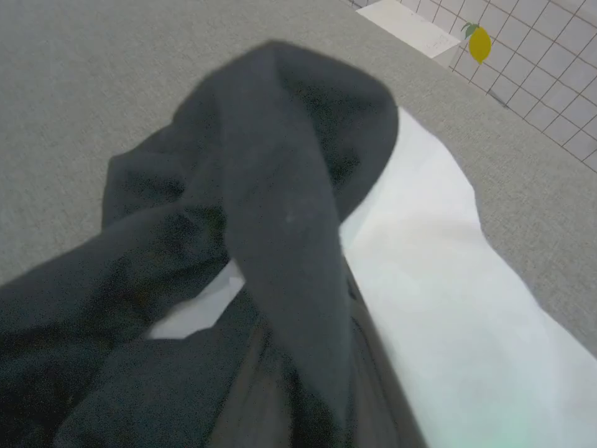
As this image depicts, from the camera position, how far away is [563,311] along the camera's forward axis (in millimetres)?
149

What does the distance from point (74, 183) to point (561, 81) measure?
782 mm

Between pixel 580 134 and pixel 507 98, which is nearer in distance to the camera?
pixel 580 134

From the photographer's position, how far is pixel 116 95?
0.195m

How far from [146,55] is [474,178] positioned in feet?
0.785

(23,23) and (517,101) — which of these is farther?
(517,101)

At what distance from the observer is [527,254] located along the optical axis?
6.45 inches

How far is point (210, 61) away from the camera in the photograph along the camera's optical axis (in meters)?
0.219

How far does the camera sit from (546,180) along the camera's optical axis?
0.196 meters

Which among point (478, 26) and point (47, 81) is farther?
point (478, 26)

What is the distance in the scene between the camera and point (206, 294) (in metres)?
0.125

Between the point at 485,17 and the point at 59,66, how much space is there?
2.439 ft

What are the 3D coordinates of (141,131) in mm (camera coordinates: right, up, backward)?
(-94, 55, -181)

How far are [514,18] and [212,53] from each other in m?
0.650

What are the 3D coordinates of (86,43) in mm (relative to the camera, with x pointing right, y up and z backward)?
(-156, 133, -219)

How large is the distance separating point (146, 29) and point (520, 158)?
290mm

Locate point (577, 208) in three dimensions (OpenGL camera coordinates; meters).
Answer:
(0.177, 0.010, -0.187)

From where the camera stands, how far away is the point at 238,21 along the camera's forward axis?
0.248m

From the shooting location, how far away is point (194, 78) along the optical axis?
208mm

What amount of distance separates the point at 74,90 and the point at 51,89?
0.049ft

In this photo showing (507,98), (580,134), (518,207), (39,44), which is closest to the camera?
(518,207)

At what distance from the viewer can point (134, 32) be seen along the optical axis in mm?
228

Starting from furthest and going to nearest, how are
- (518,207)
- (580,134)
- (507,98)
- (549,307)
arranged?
1. (507,98)
2. (580,134)
3. (518,207)
4. (549,307)
